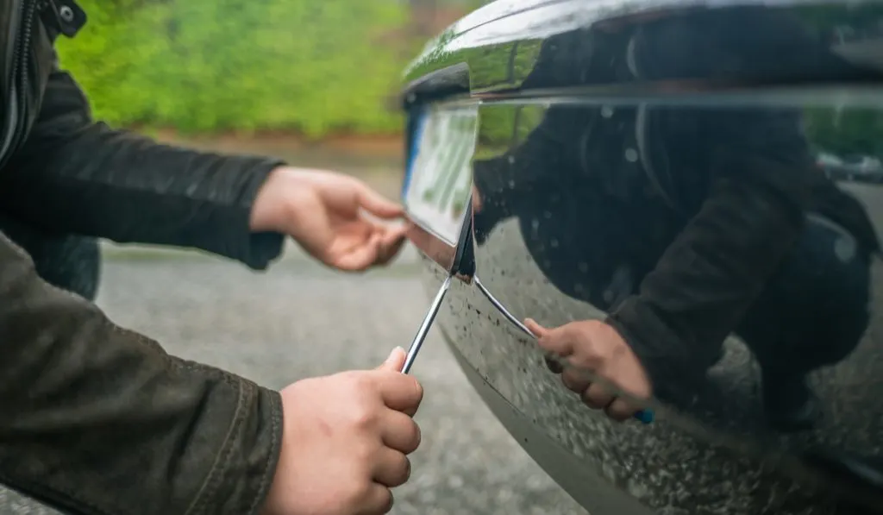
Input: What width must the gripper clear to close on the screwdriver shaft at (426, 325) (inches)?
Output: 0.3 inches
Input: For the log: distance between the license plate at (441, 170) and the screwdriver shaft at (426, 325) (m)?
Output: 0.232 meters
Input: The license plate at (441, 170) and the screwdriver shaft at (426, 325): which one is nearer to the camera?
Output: the screwdriver shaft
